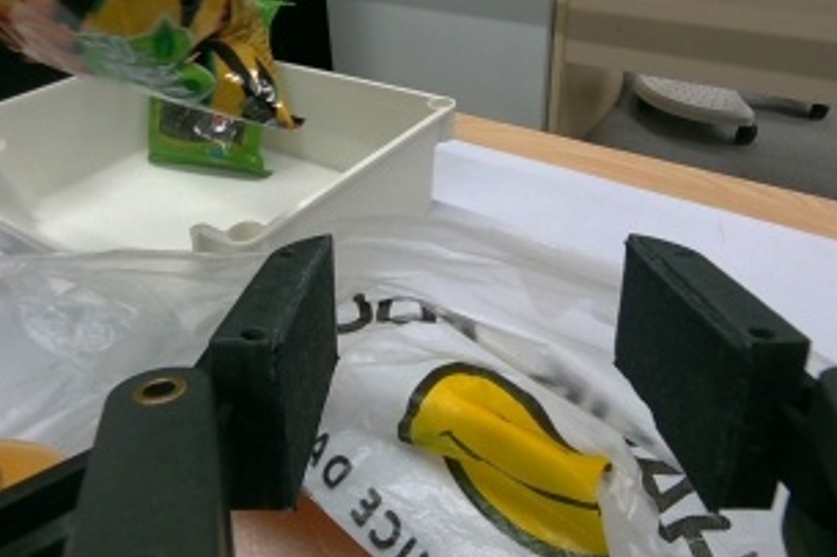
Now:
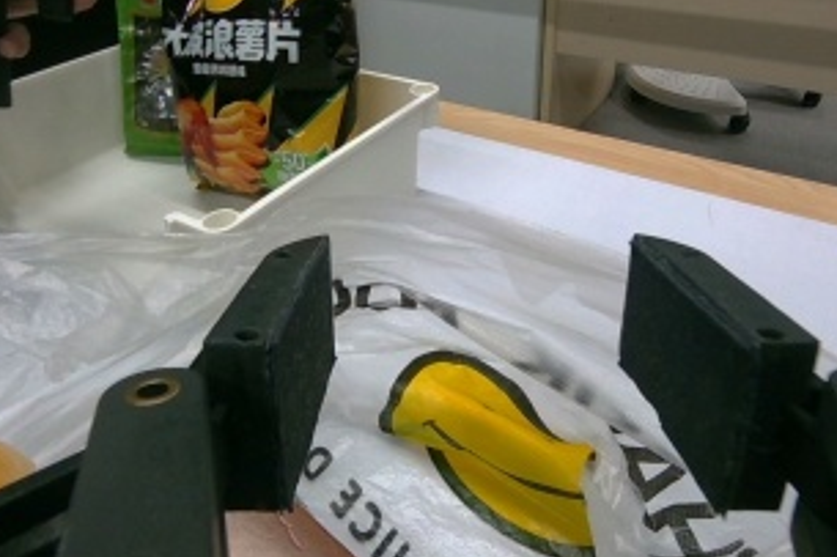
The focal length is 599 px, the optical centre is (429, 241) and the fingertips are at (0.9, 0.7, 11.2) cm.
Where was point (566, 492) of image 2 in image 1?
[583, 503]
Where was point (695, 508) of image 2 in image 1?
[709, 520]
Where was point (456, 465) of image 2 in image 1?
[473, 475]
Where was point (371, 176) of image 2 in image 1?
[391, 192]
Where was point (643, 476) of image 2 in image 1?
[658, 487]
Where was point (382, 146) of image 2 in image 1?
[401, 161]
